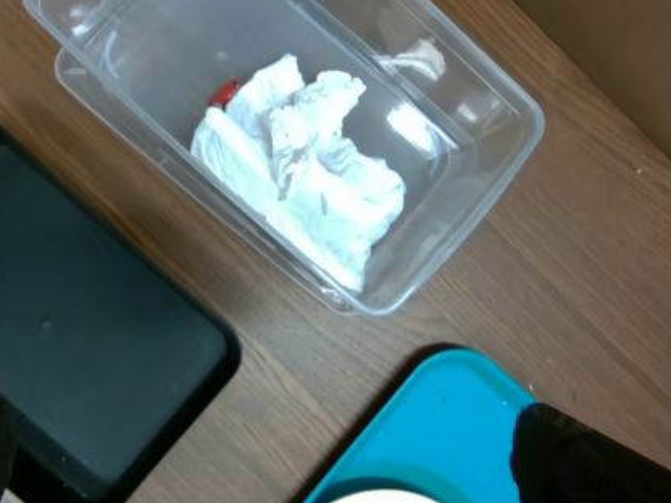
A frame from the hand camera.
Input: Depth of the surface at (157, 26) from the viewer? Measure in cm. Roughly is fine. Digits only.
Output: 41
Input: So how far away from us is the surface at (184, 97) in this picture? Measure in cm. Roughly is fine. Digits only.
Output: 42
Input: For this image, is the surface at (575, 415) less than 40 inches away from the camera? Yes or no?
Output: Yes
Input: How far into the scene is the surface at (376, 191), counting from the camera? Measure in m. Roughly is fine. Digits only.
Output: 0.40
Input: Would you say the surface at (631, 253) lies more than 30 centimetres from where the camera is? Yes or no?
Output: Yes
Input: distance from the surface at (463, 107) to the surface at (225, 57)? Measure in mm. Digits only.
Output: 197
